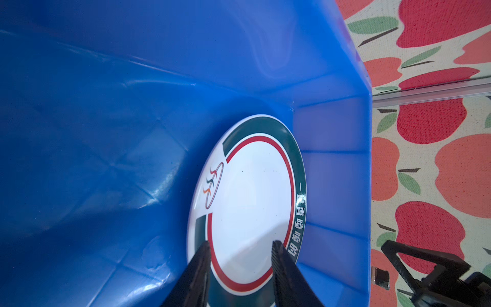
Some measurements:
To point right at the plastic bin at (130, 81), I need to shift 6.2 centimeters left and 7.7 centimeters up.
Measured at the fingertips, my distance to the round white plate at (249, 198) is 7.8 centimeters.
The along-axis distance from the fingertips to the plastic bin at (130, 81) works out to 4.4 centimeters.
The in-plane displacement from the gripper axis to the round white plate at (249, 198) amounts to 0.9 centimeters right and 3.0 centimeters down.
